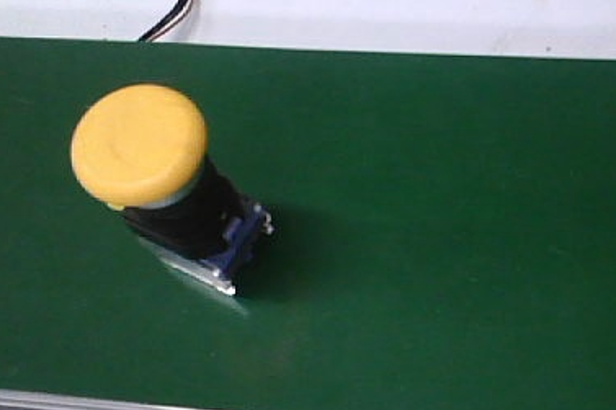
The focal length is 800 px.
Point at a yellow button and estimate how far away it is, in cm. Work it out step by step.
Location: (141, 141)
Endpoints: (72, 145), (205, 145)
Size in the image = 205 - 72 = 133 px
Physical size ~ 3.4 cm
Depth = focal length * physical size / size in the image = 800 * 3.4 / 133 = 20.5 cm
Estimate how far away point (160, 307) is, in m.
0.28
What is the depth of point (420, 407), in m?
0.26
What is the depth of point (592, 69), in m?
0.30
